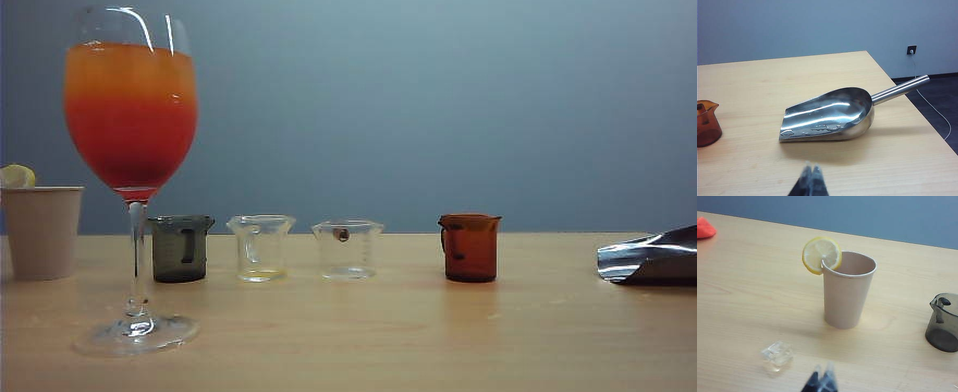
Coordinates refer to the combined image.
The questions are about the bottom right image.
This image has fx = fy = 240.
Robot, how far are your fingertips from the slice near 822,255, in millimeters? 235
